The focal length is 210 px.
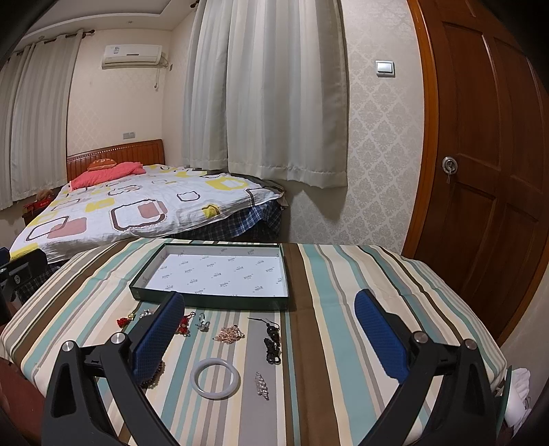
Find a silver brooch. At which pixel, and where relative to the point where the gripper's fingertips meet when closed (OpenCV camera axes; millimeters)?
[262, 385], offset (-8, 174, 111)

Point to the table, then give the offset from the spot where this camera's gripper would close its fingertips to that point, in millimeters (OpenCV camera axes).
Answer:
(343,308), offset (153, 113, 260)

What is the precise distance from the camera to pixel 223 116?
1.335 metres

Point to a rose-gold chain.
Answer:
[229, 333]

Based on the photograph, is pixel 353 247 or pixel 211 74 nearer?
pixel 353 247

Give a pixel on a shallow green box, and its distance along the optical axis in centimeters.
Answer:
(205, 298), 37.1 centimeters

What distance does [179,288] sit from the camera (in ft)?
1.408

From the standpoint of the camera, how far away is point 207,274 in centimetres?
49.0

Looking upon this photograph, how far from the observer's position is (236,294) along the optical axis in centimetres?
42.8

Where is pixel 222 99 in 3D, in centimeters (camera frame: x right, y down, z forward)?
(-32.8, -98.7, 127.5)

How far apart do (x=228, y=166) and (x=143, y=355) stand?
158.9 centimetres

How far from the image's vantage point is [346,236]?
3.368ft

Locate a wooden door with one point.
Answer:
(480, 171)

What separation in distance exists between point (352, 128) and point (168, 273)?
0.942 m

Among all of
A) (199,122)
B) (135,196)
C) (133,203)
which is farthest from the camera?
(199,122)

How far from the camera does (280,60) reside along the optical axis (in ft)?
2.823

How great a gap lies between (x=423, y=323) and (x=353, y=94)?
949mm

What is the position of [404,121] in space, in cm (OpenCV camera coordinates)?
(57.7, -47.6, 64.8)

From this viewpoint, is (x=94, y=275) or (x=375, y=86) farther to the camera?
(x=375, y=86)

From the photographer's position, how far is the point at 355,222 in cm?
96.9

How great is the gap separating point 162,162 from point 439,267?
3112 millimetres

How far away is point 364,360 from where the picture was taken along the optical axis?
10.59 inches

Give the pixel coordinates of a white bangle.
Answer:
[214, 378]
